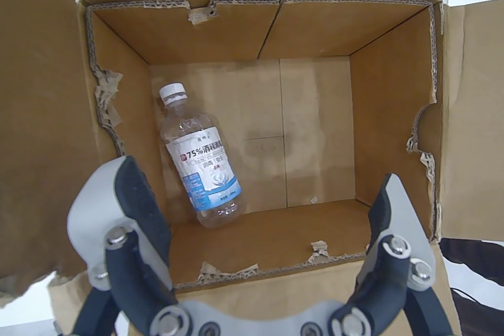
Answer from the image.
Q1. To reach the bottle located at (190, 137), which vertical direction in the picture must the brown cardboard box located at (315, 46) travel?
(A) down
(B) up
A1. (A)

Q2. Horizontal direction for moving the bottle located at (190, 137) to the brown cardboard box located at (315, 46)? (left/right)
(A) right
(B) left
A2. (A)

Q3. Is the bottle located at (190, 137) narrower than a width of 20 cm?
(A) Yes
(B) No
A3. (A)

